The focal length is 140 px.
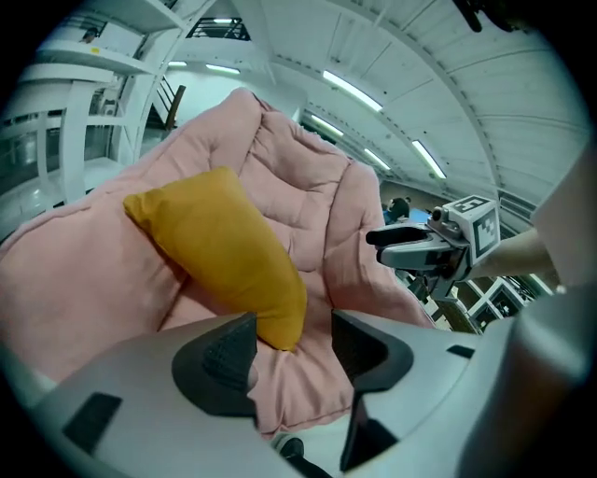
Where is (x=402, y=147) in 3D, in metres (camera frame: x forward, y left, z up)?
(3.123, -3.053, 2.715)

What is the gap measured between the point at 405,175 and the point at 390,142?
1.923 m

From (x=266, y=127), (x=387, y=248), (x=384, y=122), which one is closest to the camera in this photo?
(x=387, y=248)

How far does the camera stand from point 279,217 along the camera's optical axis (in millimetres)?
455

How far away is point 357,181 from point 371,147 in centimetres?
550.6

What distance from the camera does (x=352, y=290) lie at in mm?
360

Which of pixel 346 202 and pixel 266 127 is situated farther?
pixel 346 202

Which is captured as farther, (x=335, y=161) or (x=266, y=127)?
(x=335, y=161)

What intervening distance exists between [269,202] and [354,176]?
14.08 inches

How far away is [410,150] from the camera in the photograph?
2712 mm

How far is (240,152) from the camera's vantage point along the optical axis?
1.109 feet

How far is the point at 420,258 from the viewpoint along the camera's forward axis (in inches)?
5.47

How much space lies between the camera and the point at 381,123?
2757 millimetres

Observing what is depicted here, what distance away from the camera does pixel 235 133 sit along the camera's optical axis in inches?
11.69

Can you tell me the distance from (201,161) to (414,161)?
5399 millimetres

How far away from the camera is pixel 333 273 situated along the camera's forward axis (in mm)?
432

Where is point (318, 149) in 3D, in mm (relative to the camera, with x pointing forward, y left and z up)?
(451, -74, 325)

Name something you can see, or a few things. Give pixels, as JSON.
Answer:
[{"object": "cushion", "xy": [219, 251]}]
